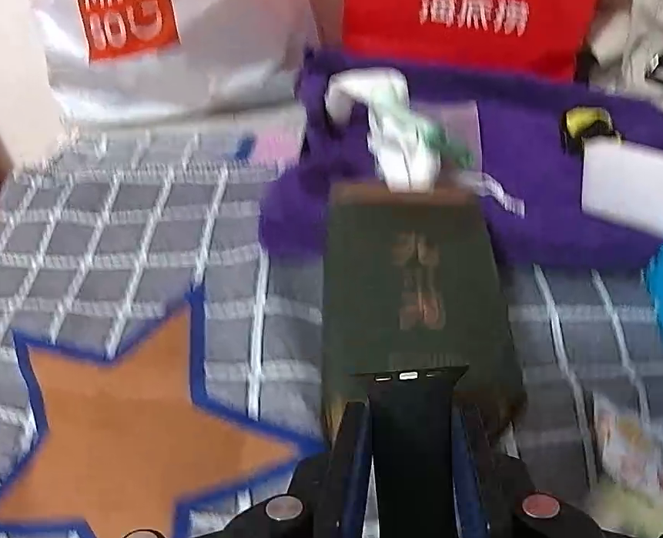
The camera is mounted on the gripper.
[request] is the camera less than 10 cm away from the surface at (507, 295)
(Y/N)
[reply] N
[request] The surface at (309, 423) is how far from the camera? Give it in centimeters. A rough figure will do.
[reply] It's roughly 22 cm from the lens.
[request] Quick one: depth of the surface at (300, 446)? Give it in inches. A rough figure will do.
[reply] Roughly 8 in from the viewpoint.
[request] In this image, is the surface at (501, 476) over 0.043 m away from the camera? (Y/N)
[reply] Y
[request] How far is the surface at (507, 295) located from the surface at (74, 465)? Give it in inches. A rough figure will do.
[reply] Somewhere around 10 in.
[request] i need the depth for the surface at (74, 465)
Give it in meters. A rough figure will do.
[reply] The depth is 0.20 m.
